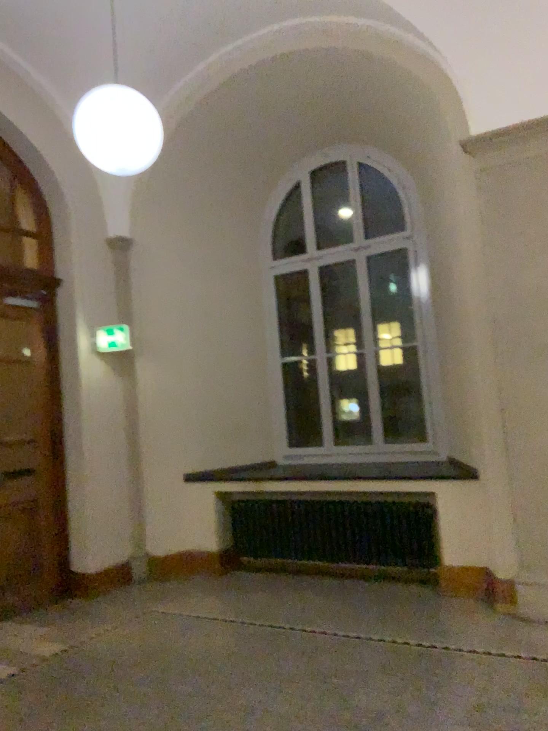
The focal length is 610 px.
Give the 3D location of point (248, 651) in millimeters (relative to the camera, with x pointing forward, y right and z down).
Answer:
(3723, -149, 1785)

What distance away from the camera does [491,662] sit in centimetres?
335

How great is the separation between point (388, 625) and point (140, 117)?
348 cm

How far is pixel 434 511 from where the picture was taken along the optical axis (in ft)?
15.8

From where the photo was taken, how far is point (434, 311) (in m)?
4.92

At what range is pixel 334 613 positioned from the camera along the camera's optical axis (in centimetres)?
422

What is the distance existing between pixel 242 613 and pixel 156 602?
2.60 feet

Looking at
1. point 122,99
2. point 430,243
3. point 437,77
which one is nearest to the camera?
point 122,99

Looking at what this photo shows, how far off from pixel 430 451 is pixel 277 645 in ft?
6.58

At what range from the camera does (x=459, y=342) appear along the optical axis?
15.0 ft

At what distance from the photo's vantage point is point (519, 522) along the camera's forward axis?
3871 mm

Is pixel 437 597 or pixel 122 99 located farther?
pixel 437 597

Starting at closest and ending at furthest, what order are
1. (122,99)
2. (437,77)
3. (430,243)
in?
(122,99) < (437,77) < (430,243)

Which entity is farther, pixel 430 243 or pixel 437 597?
pixel 430 243

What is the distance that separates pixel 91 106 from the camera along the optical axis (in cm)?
338

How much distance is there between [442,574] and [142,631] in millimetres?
2265

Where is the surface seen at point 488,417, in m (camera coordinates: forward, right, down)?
(4.22, 1.48, 0.41)

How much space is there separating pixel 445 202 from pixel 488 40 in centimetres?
109

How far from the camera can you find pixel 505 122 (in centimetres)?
416

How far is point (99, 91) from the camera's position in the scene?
11.3 feet

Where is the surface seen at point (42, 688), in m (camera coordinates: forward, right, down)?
(3.45, -1.30, 1.86)

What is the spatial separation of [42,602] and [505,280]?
4.27m
